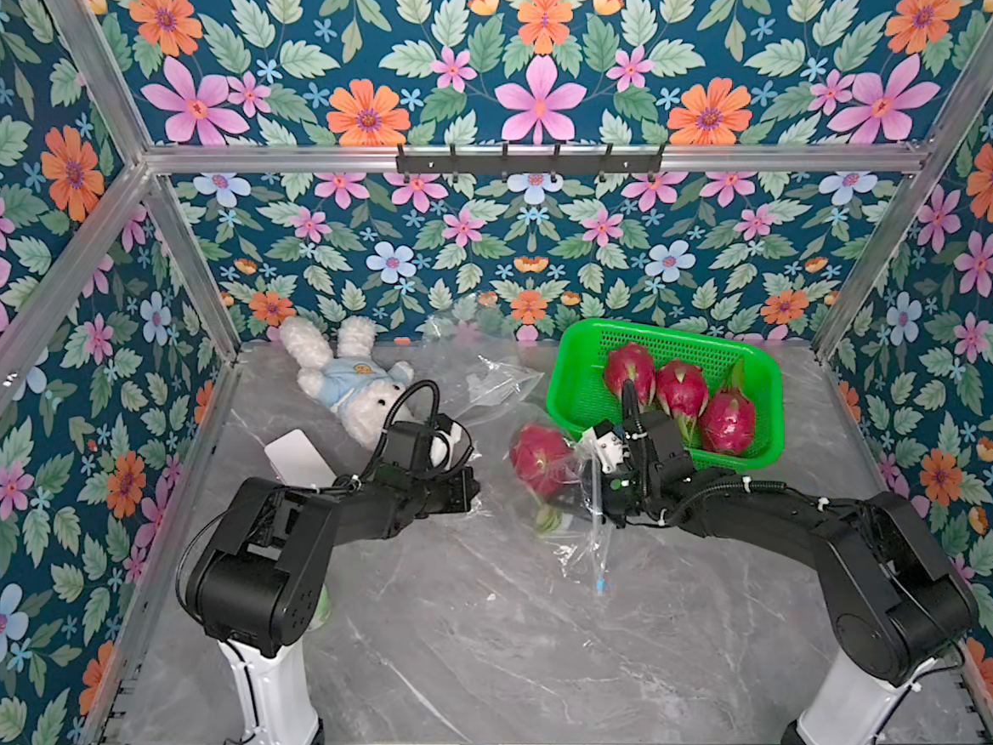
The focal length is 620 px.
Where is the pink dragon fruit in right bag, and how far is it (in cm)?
(683, 387), 104.5 cm
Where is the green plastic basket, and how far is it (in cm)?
(579, 393), 114.0 cm
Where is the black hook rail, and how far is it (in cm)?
(452, 162), 92.7 cm
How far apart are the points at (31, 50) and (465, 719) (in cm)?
98.6
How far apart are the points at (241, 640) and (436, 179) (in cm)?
72.9
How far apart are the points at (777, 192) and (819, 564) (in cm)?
71.8
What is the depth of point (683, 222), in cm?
105.5
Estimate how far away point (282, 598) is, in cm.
50.3
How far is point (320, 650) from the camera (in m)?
0.866
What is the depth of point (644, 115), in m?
0.912
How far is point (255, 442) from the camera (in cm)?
108.4
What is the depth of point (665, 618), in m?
0.887
